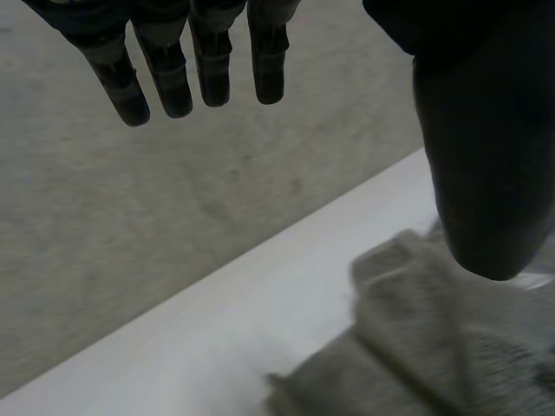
<question>Quick check: how far is the point at (405, 190) from the point at (356, 317)?
[A] 0.395 m
[B] 0.819 m</question>
<answer>[A] 0.395 m</answer>
<question>how far is the point at (188, 246) from the point at (95, 91) in real life
[A] 0.304 m
[B] 0.140 m
[C] 0.663 m
[D] 0.064 m</question>
<answer>[A] 0.304 m</answer>
<question>Can you tell if the point at (405, 190) is more than 1.8 m away from the camera?
[A] Yes
[B] No</question>
<answer>[B] No</answer>
<question>the point at (225, 234) or the point at (95, 91) nearer to camera
[A] the point at (225, 234)
[B] the point at (95, 91)</question>
<answer>[B] the point at (95, 91)</answer>
<question>Estimate the camera's range to the point at (94, 300).
[A] 1.165 m
[B] 4.982 m
[C] 0.563 m
[D] 2.409 m</question>
<answer>[C] 0.563 m</answer>
<question>What's the distance to the point at (188, 246) from the camera position?
[A] 1.257 m
[B] 0.631 m
[C] 0.316 m</question>
<answer>[B] 0.631 m</answer>
<question>The point at (154, 284) — depth?
[A] 1.050 m
[B] 0.606 m
[C] 0.349 m</question>
<answer>[B] 0.606 m</answer>
